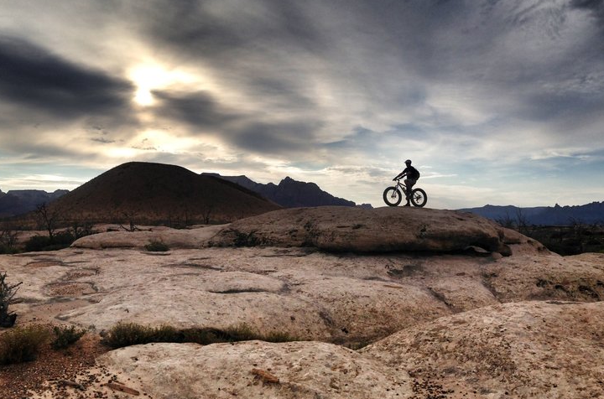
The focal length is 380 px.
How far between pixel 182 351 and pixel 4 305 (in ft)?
14.2

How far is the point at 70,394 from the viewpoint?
5.50 m

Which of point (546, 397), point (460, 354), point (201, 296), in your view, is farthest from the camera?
point (201, 296)

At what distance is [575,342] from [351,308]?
520 cm

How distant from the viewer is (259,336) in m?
8.45

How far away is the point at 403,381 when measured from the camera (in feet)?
21.5

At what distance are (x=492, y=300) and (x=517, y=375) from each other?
7312 mm

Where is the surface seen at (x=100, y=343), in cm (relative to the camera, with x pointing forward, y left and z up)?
(734, 389, -277)

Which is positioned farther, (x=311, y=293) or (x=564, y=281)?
(x=564, y=281)

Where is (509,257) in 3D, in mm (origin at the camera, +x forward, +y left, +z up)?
(17001, -9004, -2540)

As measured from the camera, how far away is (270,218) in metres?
21.3

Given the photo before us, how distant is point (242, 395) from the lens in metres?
5.73

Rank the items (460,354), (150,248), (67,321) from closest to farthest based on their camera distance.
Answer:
(460,354) < (67,321) < (150,248)

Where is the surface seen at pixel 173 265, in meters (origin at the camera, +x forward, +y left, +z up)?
(14.91, 5.04, -2.58)

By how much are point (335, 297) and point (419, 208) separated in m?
10.1

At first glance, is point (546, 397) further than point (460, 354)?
No

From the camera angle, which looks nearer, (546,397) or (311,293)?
(546,397)

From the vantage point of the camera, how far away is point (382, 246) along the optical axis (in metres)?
16.6

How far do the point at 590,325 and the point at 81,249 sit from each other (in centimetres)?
2074

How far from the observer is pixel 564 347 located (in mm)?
6588

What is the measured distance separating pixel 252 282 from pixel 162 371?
5.63 m

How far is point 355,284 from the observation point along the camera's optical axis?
12265 mm

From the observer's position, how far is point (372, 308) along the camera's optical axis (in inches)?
425
